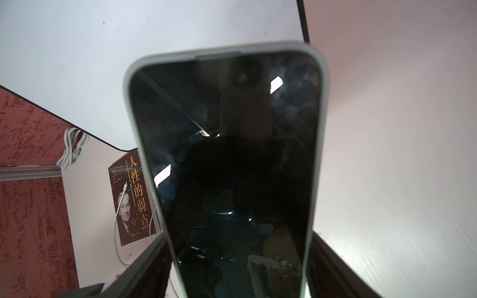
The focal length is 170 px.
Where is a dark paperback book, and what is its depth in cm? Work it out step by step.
Pixel: (135, 213)
Opposite edges: (121, 157), (139, 239)
Apparent size = √((139 - 121)² + (239 - 157)²) = 84 px
Physical size ≈ 20.8 cm
Depth = focal length × physical size / apparent size = 170 × 20.8 / 84 = 42.1 cm
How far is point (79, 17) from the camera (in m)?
0.172
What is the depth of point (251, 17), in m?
0.163
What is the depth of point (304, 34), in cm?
17.3
